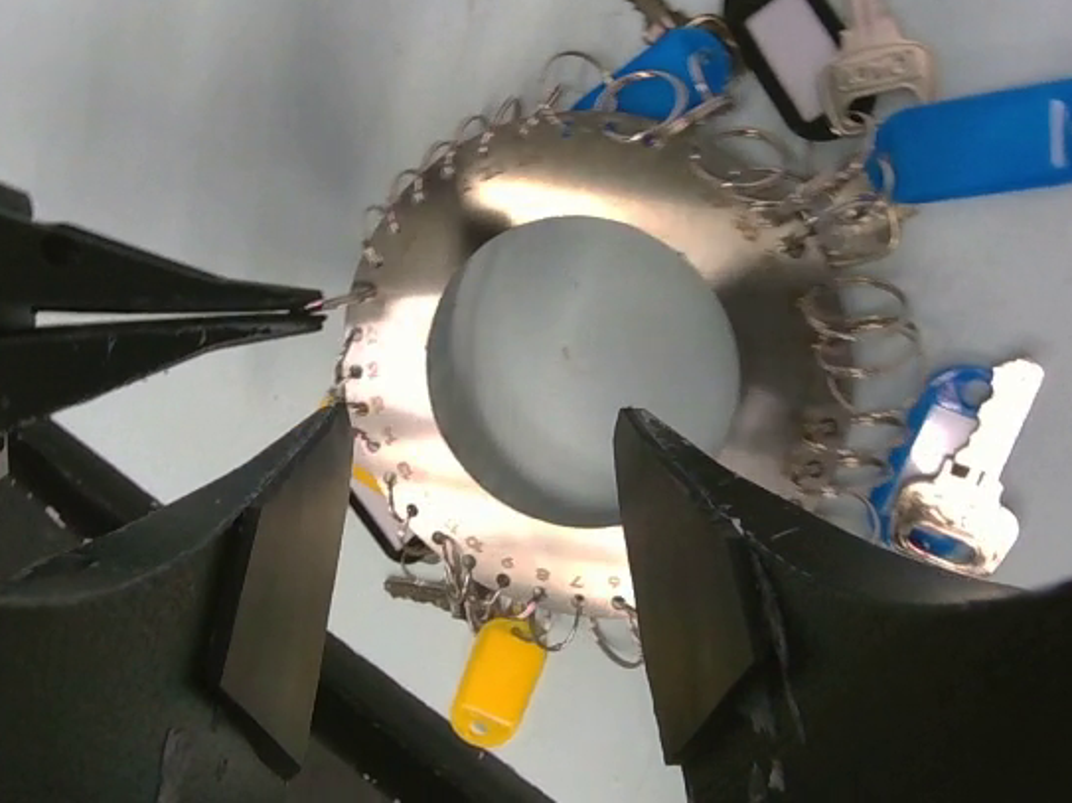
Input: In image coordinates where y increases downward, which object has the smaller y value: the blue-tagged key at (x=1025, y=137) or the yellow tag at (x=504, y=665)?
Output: the blue-tagged key
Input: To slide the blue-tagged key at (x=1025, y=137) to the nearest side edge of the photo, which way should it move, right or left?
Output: right
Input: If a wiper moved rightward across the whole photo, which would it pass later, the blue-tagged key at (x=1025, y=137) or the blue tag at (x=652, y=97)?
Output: the blue-tagged key
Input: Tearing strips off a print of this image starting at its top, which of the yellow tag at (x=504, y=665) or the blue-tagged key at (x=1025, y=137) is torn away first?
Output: the blue-tagged key
